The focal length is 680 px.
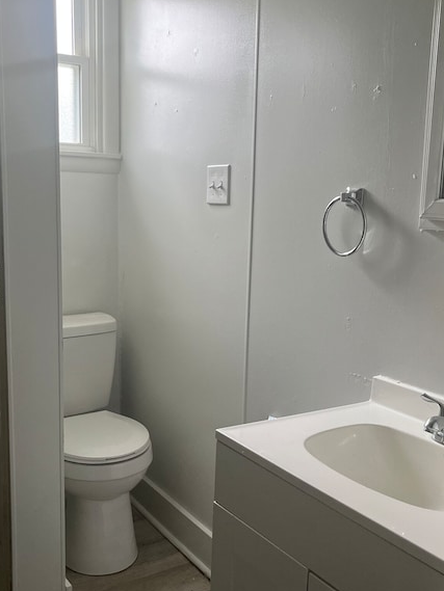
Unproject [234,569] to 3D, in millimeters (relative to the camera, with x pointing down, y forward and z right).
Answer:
(600, 1473, 27)

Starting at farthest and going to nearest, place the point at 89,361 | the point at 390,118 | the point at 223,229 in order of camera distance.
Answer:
the point at 89,361 → the point at 223,229 → the point at 390,118

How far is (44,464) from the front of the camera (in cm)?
206

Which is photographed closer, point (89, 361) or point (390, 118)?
point (390, 118)

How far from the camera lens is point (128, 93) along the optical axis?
287cm

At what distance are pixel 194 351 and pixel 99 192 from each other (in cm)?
89

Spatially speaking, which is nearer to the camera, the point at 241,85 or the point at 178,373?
the point at 241,85

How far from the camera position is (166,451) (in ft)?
9.09

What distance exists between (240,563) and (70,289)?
1.74m

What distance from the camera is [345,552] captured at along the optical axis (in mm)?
1162

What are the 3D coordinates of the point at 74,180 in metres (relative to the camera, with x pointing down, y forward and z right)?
(-0.49, 2.88, -0.63)

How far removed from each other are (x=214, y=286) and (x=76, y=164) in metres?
0.92

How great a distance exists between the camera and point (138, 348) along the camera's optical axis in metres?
2.95

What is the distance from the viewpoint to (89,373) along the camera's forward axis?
9.14ft

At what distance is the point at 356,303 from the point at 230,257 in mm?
630

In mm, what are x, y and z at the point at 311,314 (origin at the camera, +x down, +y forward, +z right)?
(54, 1926, 256)

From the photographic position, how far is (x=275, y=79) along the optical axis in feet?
6.59

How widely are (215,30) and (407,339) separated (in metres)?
1.27

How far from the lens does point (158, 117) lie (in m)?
2.66

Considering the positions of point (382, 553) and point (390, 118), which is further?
point (390, 118)

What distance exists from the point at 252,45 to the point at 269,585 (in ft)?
5.08

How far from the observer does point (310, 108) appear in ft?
6.16

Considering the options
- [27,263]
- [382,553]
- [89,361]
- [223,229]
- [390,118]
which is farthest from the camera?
[89,361]
